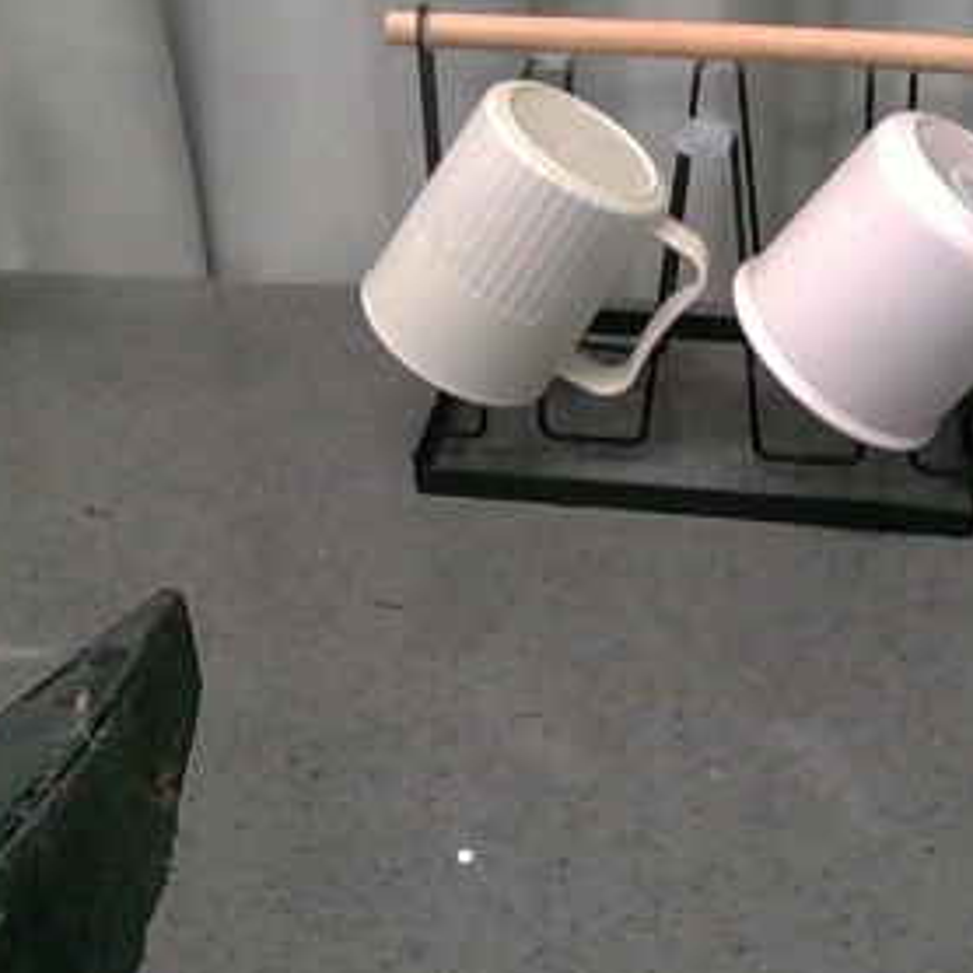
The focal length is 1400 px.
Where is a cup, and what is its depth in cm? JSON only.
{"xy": [530, 225], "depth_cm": 47.7}
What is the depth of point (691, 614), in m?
0.50
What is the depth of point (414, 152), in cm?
60.1
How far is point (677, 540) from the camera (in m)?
0.54
